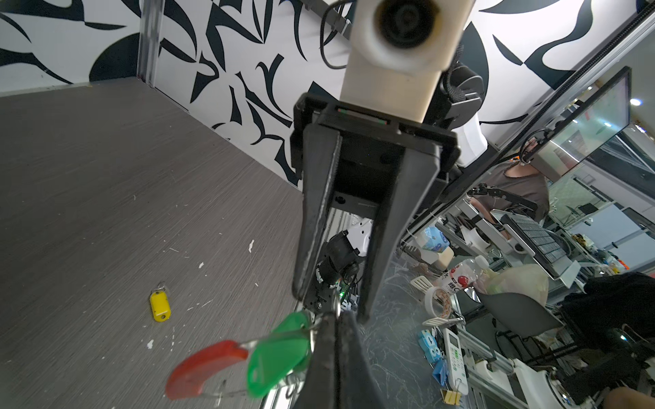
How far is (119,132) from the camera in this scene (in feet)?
1.791

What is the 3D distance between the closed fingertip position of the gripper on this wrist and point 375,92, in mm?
108

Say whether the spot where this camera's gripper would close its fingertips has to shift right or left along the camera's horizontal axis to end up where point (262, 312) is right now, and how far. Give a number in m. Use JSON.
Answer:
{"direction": "left", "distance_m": 0.147}

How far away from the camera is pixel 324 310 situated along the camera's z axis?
0.529m

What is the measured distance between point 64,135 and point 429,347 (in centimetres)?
95.6

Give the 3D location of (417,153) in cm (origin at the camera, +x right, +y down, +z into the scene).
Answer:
(4.2, -2.0, 11.8)

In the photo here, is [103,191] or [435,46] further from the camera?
[103,191]

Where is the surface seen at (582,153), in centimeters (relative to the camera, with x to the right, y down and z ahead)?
(65.9, -10.4, 61.0)

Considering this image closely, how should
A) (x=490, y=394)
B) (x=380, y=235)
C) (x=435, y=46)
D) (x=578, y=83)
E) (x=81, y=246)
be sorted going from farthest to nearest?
(x=490, y=394) > (x=578, y=83) > (x=81, y=246) > (x=380, y=235) > (x=435, y=46)

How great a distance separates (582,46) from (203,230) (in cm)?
94.8

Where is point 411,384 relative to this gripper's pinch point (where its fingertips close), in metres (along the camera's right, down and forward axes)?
(0.177, 0.362, 0.438)

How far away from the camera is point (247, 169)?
2.326 ft

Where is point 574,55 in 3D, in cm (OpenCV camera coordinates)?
(56.2, -31.0, 53.7)

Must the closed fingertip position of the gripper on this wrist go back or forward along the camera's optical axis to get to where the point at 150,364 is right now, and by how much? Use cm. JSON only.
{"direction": "forward", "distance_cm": 23.5}

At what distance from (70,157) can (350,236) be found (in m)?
0.577

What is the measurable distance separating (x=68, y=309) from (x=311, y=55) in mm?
680

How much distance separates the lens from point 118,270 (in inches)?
14.79

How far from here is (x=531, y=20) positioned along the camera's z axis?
52.2 cm

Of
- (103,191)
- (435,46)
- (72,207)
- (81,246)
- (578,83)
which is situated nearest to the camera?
(435,46)

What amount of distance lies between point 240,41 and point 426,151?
0.741 metres

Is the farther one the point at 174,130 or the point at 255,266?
the point at 174,130

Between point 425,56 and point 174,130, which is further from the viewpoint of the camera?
point 174,130

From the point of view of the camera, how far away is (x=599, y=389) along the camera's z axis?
24.40 inches

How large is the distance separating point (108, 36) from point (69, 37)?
87mm

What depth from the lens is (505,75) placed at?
0.580m

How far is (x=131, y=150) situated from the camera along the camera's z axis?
1.744ft

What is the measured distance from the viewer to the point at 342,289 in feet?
1.836
